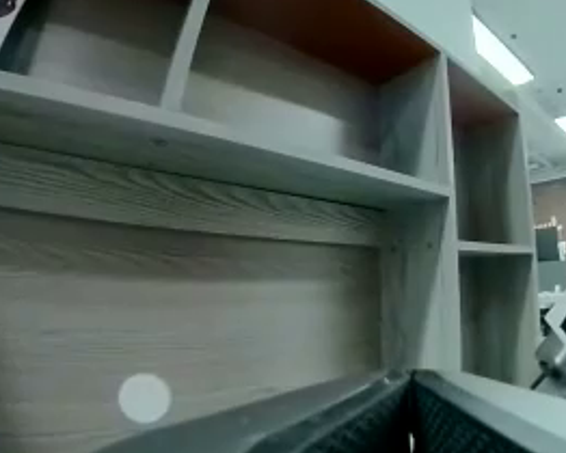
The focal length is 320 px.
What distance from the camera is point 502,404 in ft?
0.223

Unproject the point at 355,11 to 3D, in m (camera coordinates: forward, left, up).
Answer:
(0.342, -0.071, 0.259)

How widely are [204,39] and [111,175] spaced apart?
195mm

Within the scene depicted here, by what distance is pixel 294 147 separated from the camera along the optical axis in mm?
263

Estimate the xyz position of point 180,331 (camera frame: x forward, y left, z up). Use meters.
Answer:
(0.340, 0.106, -0.104)

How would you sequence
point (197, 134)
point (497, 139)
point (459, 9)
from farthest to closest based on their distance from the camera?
1. point (459, 9)
2. point (497, 139)
3. point (197, 134)

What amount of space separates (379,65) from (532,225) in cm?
39.2

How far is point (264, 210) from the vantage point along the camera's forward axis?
0.373 meters

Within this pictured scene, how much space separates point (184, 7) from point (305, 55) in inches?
6.76

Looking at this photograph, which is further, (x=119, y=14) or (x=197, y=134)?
(x=119, y=14)

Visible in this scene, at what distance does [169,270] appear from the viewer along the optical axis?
342mm

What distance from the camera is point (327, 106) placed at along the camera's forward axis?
44.7 centimetres

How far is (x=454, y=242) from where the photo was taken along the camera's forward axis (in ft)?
1.145

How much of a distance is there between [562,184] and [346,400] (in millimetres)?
5111

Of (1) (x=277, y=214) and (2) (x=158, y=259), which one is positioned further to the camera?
(1) (x=277, y=214)

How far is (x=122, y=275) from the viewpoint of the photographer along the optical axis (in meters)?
0.322

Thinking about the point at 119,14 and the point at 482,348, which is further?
the point at 482,348

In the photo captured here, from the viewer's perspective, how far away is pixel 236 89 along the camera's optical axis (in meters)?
0.391

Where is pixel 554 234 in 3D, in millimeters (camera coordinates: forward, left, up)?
(1864, -1982, -89)

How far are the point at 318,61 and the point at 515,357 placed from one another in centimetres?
61.7

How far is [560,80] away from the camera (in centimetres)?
217.4

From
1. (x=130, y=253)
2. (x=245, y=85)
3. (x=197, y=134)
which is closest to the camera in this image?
(x=197, y=134)

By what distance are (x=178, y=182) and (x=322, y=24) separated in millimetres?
259
